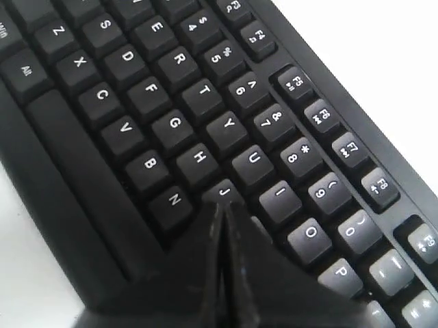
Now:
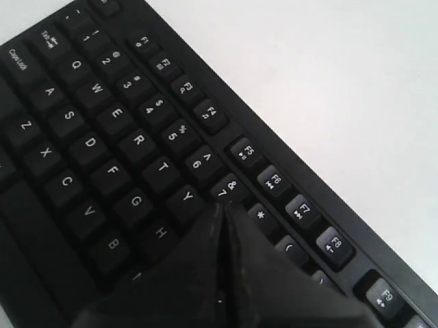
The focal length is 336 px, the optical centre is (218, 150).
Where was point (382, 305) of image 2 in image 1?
[424, 249]
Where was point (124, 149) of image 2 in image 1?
[164, 68]
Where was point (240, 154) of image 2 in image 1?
[288, 85]
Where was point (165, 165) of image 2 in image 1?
[206, 88]
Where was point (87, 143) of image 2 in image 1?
[124, 56]
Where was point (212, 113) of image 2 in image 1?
[260, 37]
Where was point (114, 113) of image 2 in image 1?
[154, 26]
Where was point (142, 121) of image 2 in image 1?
[183, 39]
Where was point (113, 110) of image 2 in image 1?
[152, 23]
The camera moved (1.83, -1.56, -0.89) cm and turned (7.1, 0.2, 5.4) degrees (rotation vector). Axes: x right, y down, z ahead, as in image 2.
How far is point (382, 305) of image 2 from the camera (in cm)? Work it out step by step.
Same point in image 1: (424, 249)
Lens distortion: small
Without the rotation = (424, 249) rotated by (-7.1, -0.2, -5.4) degrees = (442, 275)
Parallax in x = 442 - 382 = 60 px
Pixels from centre = 442 - 218 = 224 px
Depth = (focal length · move right - pixels from centre · move ahead) / parallax = (336 · 1.83 - 224 · (-0.89)) / 60 = (614.88 - (-199.36)) / 60 = 814.24 / 60 = 13.6 cm
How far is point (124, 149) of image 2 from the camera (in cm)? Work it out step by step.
Same point in image 1: (164, 68)
Lens distortion: small
Without the rotation = (164, 68) rotated by (-7.1, -0.2, -5.4) degrees = (159, 116)
Parallax in x = 159 - 124 = 35 px
Pixels from centre = 159 - 218 = -59 px
Depth = (focal length · move right - pixels from centre · move ahead) / parallax = (336 · 1.83 - (-59) · (-0.89)) / 35 = (614.88 - 52.51) / 35 = 562.37 / 35 = 16.1 cm
